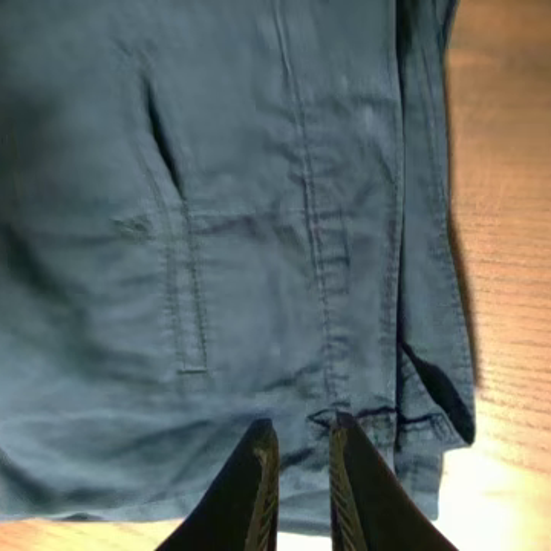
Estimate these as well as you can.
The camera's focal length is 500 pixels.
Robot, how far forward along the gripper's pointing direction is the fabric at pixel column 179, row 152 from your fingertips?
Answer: Approx. 6.0 in
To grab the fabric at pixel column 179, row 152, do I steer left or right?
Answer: Left
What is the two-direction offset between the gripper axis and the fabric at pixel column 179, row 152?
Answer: Left by 2.2 in / up by 1.1 in
